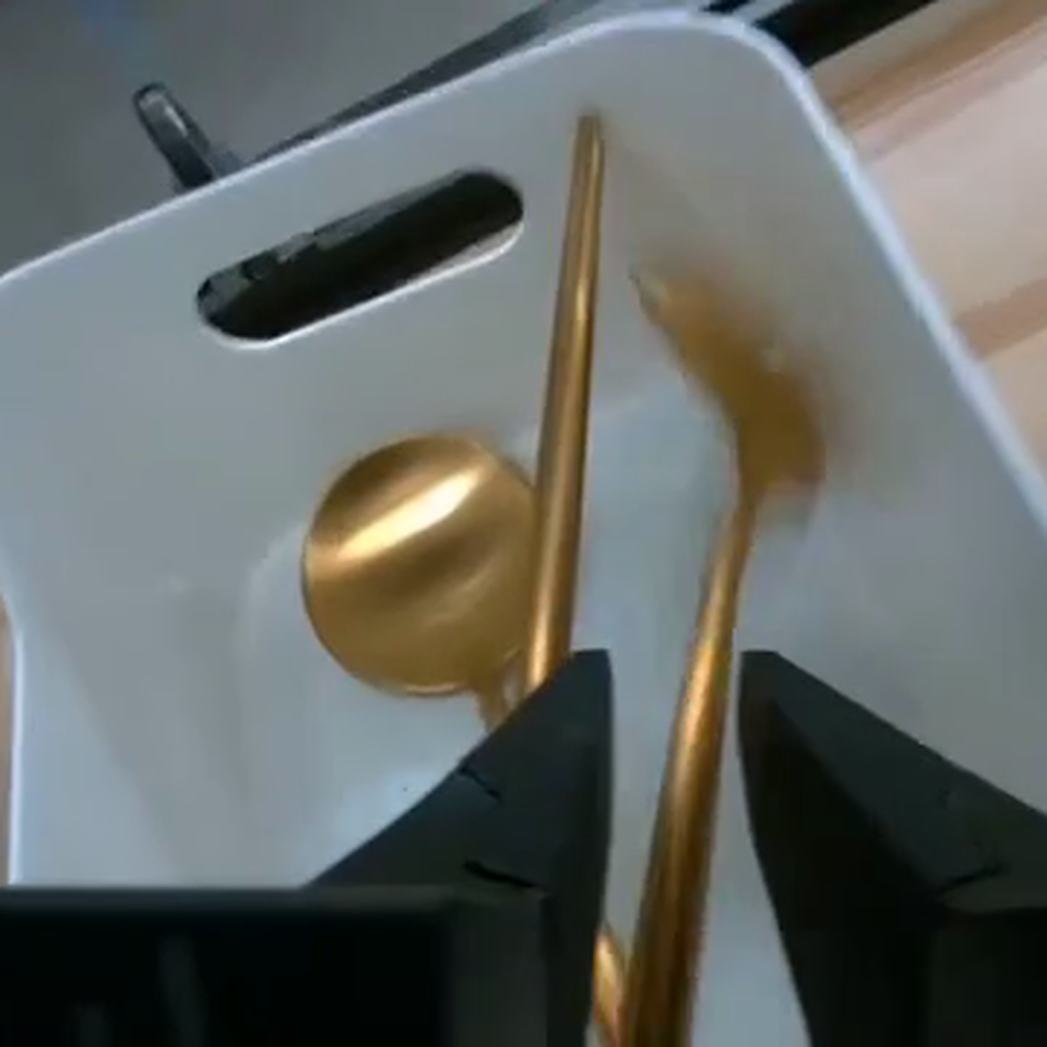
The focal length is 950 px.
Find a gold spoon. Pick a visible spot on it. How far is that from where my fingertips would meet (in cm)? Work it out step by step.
Where the fingertips would meet: at (686, 696), depth ≈ 11.0 cm
Gold spoon: at (423, 527), depth ≈ 17.1 cm
Ahead = object depth - fingertip depth = 17.1 - 11.0 = 6.1 cm
Right of the fingertips ≈ -4.2 cm
Down from the fingertips ≈ -2.0 cm
Distance = √(ahead² + right² + down²) = √(6.1² + (-4.2)² + (-2.0)²) = 7.7 cm
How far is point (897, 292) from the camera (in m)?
0.116
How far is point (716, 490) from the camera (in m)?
0.187
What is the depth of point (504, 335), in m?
0.175
